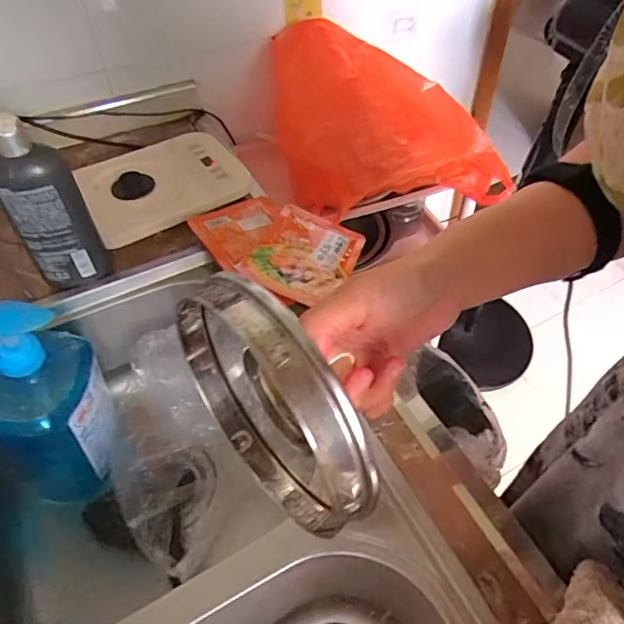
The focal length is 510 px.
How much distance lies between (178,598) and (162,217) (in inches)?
17.30

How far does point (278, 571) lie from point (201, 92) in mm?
740

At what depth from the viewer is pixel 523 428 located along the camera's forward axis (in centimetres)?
140.2

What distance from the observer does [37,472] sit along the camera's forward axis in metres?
0.583

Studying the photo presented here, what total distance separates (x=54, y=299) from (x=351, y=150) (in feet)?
1.626

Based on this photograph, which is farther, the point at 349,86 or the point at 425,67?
the point at 425,67

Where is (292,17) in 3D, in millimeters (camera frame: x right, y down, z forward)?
(-32, -502, 836)

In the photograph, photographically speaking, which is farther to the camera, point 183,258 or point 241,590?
point 183,258

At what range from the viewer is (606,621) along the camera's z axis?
0.343 m

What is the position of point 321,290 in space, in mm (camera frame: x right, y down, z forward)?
(12, -26, 593)

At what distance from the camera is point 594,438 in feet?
1.333

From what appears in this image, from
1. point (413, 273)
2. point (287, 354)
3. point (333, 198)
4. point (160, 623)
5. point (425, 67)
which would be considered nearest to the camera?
point (287, 354)

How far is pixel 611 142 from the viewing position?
27.3 centimetres

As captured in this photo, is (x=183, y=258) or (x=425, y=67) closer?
(x=183, y=258)

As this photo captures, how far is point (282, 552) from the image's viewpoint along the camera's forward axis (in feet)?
1.423

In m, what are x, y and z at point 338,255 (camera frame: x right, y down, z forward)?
(0.035, -0.075, 0.650)

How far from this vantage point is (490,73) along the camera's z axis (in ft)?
3.753

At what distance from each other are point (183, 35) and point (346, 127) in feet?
1.528

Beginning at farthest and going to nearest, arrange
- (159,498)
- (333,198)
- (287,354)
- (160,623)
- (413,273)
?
(333,198), (159,498), (160,623), (413,273), (287,354)

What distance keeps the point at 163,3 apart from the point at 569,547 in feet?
3.433

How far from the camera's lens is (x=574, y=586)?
37.3 cm

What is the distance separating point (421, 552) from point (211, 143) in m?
0.617

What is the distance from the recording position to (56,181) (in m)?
0.514
